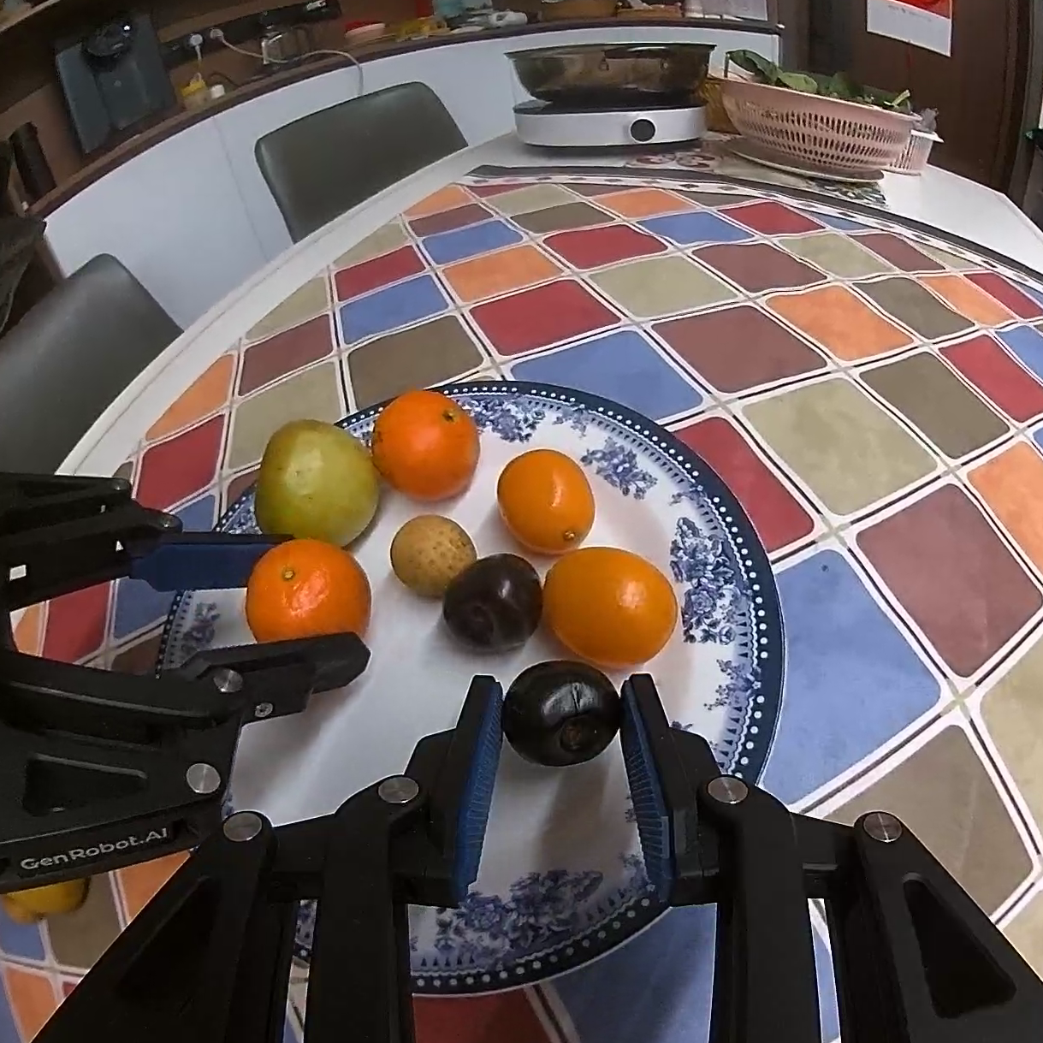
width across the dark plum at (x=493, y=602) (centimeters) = 2.8
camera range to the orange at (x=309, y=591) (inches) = 5.6
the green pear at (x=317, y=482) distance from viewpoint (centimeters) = 15.8
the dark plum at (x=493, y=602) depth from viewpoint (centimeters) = 14.2
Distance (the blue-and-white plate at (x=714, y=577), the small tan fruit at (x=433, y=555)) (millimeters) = 85
